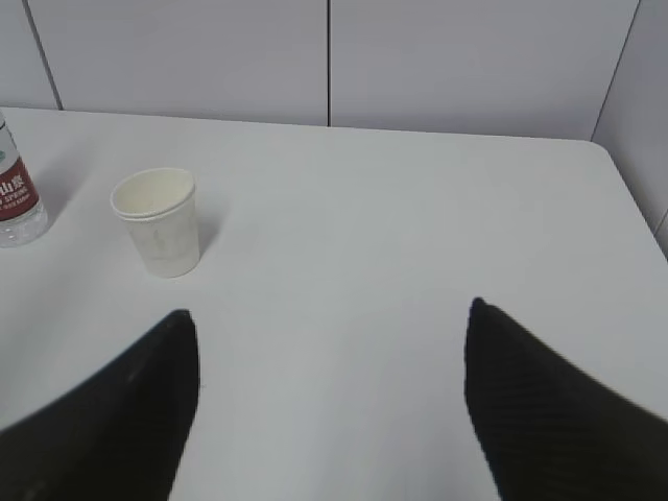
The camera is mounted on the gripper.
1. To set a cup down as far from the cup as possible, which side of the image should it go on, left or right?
right
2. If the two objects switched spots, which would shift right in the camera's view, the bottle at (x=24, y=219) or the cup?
the bottle
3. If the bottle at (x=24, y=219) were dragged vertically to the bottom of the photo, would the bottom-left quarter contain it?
yes
